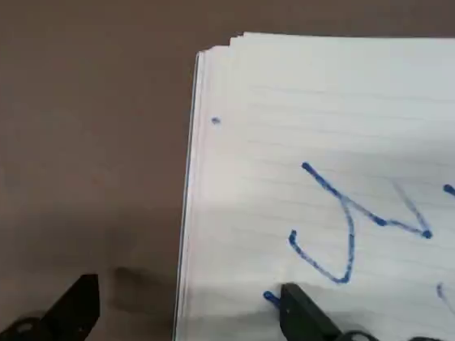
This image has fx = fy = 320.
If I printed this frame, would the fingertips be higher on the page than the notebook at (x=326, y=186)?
No.

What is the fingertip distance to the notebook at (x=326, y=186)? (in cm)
I'd put it at 7.8 cm.

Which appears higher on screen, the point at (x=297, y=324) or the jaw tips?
In the image, the jaw tips appear higher than the point at (x=297, y=324).

